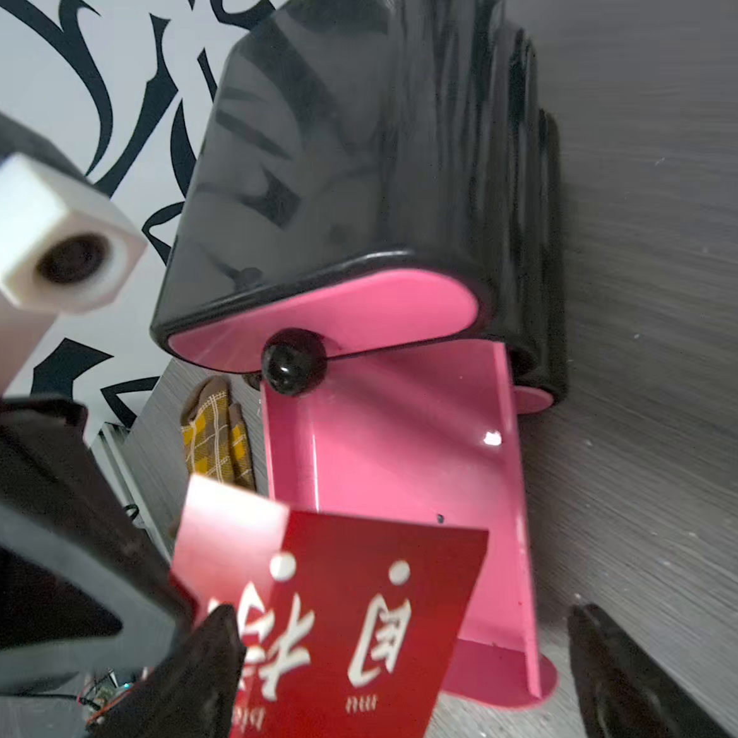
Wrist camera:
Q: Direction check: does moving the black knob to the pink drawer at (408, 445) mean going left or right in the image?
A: right
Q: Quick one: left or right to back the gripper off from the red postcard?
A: right
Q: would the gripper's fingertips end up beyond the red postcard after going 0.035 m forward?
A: yes
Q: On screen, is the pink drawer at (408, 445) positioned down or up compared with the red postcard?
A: up
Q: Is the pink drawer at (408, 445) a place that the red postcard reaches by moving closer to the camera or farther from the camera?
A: farther
